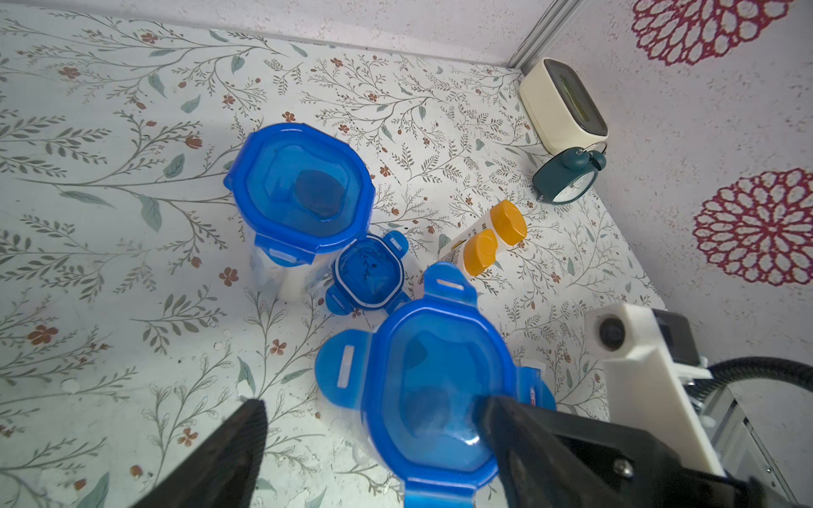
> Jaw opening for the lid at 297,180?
Best guess: 8.5 cm.
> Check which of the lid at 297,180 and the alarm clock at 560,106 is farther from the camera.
The alarm clock is farther.
